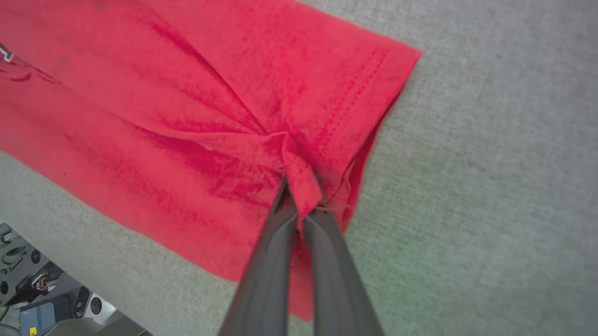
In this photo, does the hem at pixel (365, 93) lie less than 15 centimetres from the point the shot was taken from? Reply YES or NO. YES
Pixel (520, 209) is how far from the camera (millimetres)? 92 millimetres
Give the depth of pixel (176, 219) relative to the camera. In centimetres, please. 11.8 centimetres
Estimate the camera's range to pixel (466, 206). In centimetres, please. 9.5 centimetres
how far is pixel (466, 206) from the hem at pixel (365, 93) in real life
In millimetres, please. 65 millimetres
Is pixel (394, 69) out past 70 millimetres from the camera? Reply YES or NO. YES
